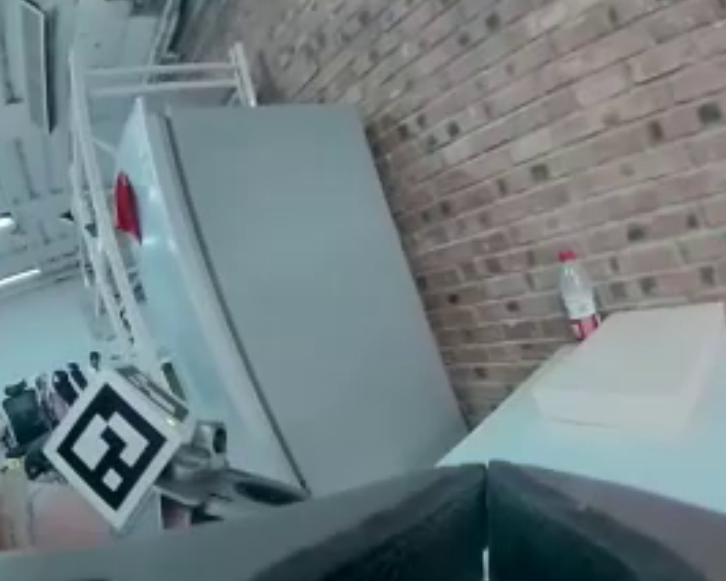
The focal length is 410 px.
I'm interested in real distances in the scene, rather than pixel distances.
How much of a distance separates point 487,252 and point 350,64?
75.3 cm

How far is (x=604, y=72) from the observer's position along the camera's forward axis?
25.12 inches

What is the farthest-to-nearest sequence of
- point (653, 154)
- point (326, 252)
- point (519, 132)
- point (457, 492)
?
1. point (326, 252)
2. point (519, 132)
3. point (653, 154)
4. point (457, 492)

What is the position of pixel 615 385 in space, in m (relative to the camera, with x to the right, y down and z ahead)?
(0.371, 0.153, 0.523)

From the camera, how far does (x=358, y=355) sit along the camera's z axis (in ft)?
3.495

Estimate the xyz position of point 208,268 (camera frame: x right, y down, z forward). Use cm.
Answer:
(-33.8, -4.5, 89.9)

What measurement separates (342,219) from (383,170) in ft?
0.854

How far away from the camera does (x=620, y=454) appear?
461 mm

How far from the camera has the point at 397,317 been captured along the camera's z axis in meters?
1.146

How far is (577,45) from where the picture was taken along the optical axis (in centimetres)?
66.1

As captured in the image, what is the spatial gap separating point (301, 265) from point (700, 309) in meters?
0.894

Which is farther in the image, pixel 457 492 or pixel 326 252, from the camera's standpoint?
pixel 326 252

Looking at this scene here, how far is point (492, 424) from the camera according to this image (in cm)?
71.2

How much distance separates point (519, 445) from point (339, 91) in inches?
46.99

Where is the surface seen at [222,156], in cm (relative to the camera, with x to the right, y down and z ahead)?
(-33.4, -30.2, 92.9)

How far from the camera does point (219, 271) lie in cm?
90.7

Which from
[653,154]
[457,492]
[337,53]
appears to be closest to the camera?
[457,492]

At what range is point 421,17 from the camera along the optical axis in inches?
37.03

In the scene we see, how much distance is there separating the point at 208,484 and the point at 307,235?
0.818 metres

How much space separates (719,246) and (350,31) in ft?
3.940

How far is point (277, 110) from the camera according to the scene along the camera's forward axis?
3.326 feet

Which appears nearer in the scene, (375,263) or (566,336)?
(566,336)

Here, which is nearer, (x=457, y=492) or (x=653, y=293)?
(x=457, y=492)
